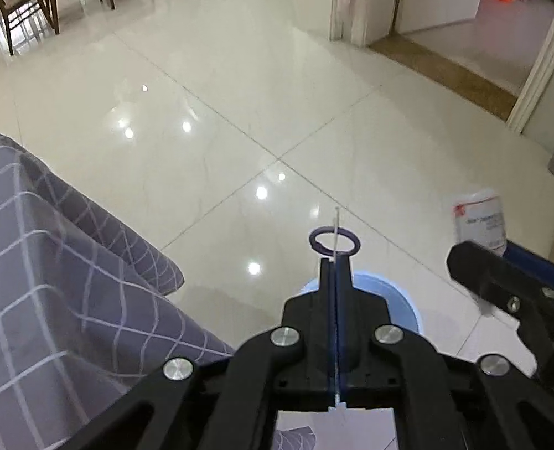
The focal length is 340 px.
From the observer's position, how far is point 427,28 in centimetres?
157.0

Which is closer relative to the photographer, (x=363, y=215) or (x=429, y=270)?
(x=429, y=270)

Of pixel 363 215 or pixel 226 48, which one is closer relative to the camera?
pixel 363 215

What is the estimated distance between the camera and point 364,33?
4.576ft

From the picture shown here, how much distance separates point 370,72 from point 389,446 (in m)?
1.379

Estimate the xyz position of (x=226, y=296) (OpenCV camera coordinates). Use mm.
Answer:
(-133, 185, 859)

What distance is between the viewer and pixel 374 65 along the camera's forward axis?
1360mm

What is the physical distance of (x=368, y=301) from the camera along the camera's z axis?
10.1 centimetres

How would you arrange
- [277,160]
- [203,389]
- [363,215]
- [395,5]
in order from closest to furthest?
[203,389]
[363,215]
[277,160]
[395,5]

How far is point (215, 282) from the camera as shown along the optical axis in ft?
2.891

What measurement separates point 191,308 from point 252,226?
286mm

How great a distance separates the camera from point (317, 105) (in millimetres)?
1225

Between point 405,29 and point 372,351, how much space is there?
1.895m

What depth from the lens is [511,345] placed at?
712mm

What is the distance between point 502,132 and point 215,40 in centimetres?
145.1

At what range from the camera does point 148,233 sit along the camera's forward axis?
0.971m

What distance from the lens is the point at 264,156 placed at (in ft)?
3.610

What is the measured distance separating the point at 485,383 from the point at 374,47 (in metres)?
1.712

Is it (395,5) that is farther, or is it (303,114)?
(395,5)

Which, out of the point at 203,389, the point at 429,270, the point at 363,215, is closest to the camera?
the point at 203,389

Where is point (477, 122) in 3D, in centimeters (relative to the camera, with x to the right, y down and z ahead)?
(79.6, -39.7, 114.1)

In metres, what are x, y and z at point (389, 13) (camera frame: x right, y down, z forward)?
(0.541, -1.057, 1.398)

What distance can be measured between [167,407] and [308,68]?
148.7cm
